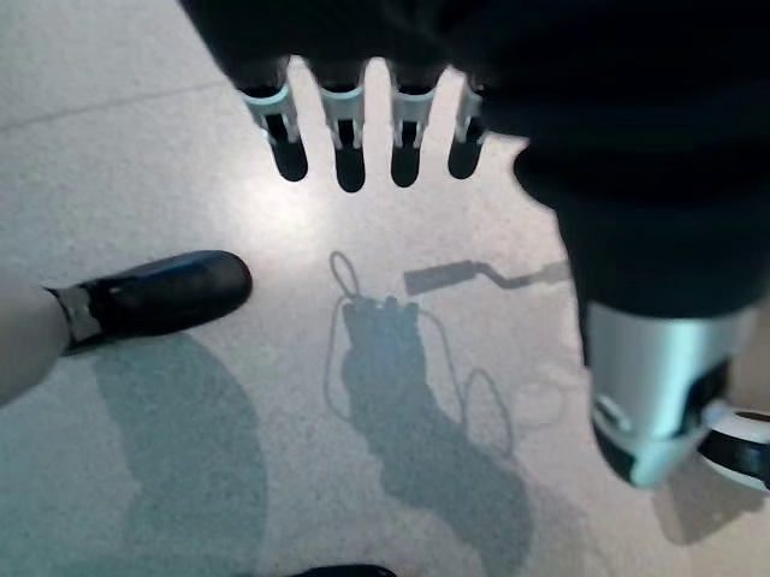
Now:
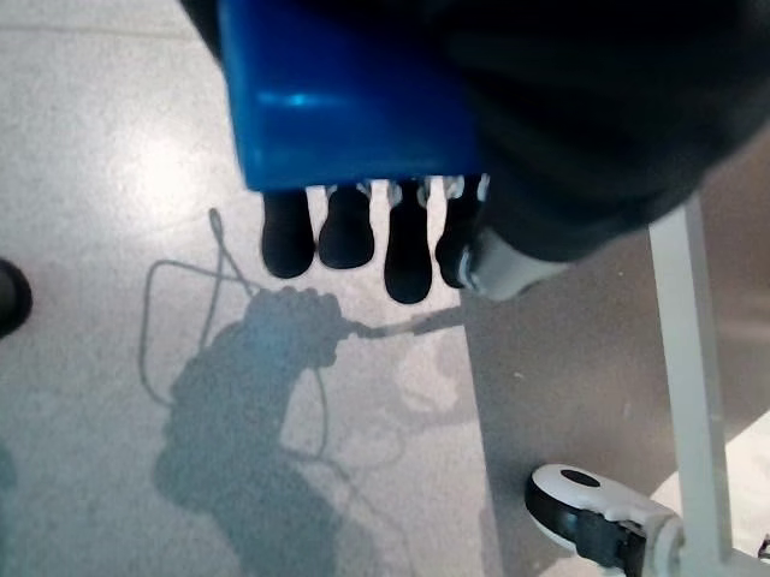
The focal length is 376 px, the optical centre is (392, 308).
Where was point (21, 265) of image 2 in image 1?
[243, 253]
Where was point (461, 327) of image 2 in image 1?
hidden
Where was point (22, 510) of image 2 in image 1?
[262, 435]
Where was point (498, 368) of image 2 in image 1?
hidden
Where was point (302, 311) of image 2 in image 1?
[443, 268]
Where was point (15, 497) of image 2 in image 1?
[256, 424]
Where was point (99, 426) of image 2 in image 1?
[306, 370]
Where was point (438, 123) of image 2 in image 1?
moved
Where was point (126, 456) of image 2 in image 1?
[326, 393]
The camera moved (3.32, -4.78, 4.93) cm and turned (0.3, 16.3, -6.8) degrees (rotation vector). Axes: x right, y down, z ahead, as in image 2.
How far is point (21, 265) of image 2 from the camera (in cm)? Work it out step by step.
Match in image 1: (243, 253)
Lens distortion: small
With the camera's turn undone = (243, 253) rotated by (-0.3, -16.3, 6.8) degrees = (109, 218)
Shift in x = 109 − 21 = 88 px
Pixels from centre = 109 − 392 = -283 px
Depth = (focal length × move right − pixels from centre × move ahead) / shift = (376 × 3.32 − (-283) × 4.93) / 88 = (1248.32 − (-1395.19)) / 88 = 2643.51 / 88 = 30.0 cm
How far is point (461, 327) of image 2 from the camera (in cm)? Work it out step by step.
Match in image 1: hidden, so can't triangulate
Depth ≈ 48.8 cm
